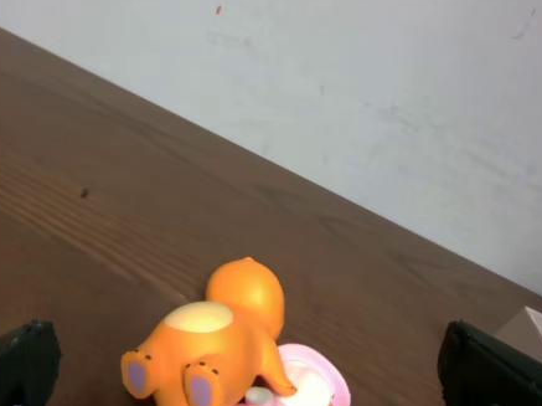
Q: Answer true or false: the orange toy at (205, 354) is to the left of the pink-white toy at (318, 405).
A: True.
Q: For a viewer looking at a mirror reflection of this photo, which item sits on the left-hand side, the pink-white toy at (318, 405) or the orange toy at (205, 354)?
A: The pink-white toy.
